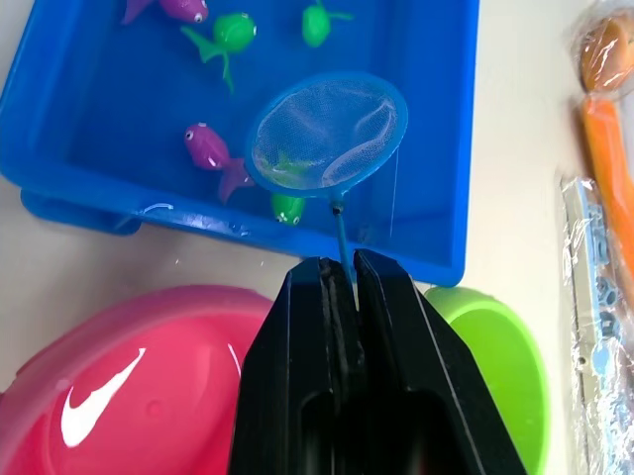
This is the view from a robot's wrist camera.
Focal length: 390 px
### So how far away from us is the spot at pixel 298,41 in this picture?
231 millimeters

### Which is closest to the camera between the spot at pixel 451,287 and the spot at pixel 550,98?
the spot at pixel 451,287

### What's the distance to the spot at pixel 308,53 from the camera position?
234 millimeters

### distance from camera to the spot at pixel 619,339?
368 millimeters

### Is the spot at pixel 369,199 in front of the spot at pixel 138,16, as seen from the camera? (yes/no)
no

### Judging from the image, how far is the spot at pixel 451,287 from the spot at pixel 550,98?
341 millimeters

